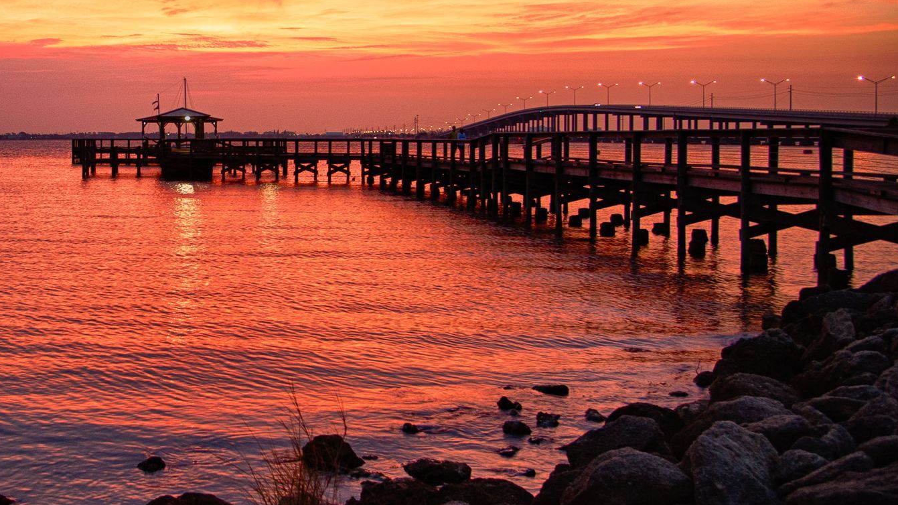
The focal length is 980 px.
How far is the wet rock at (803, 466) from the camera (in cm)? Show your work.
Endpoints: (774, 478), (827, 460)
Real size ≈ 36.8 cm
Size in pixels = √((827 − 774)² + (478 − 460)²) = 56 px
Distance = focal length × real size ÷ size in pixels = 980 × 36.8 ÷ 56 = 644.0 cm
